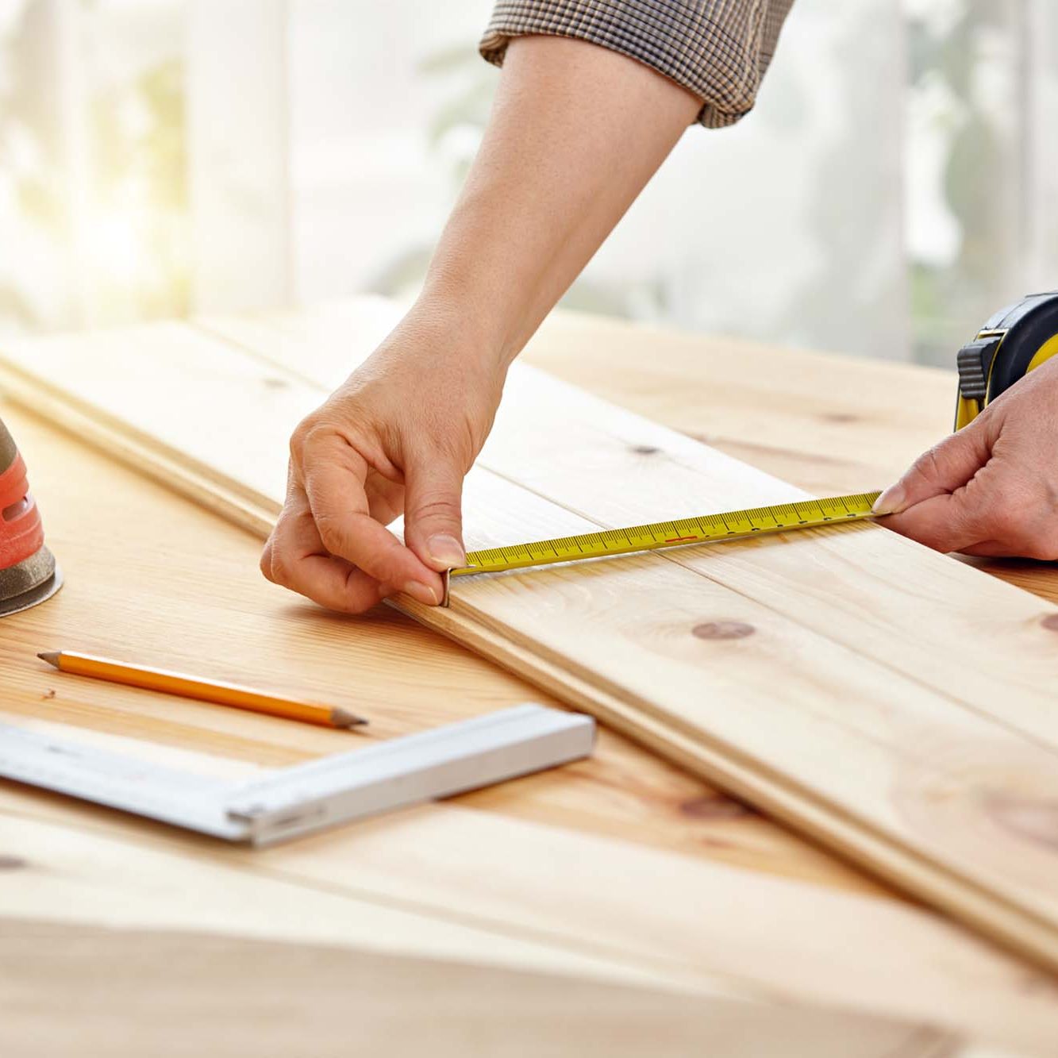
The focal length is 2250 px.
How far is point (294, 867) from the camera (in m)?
0.835
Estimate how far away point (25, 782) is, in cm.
89.4
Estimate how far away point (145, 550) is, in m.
1.170
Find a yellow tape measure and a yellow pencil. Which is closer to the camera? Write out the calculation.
Yellow tape measure: pixel (672, 533), depth ≈ 111.4 cm
Yellow pencil: pixel (199, 689), depth ≈ 95.9 cm
Compare the depths: 95.9 < 111.4
Closer to the camera: yellow pencil
